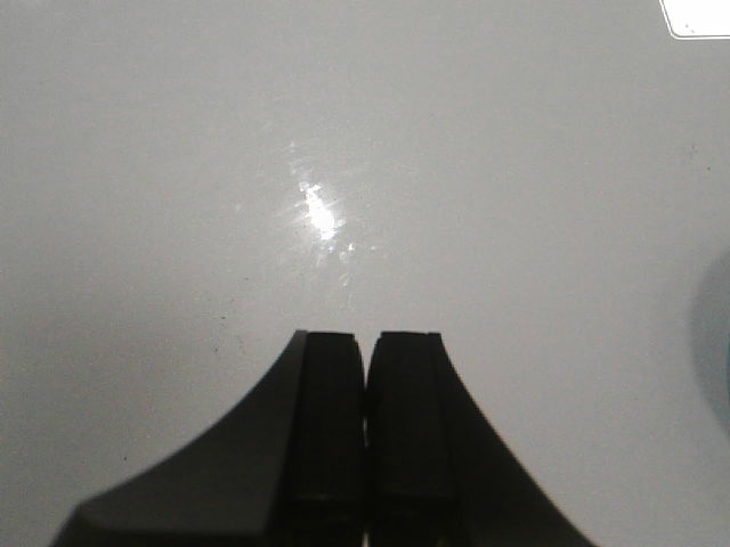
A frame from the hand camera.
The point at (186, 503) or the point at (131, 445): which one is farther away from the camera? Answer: the point at (131, 445)
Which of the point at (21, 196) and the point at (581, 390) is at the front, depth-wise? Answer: the point at (581, 390)
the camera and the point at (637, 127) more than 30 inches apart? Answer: no
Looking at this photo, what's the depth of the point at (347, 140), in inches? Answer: 16.2 inches
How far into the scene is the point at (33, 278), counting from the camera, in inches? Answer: 14.4 inches
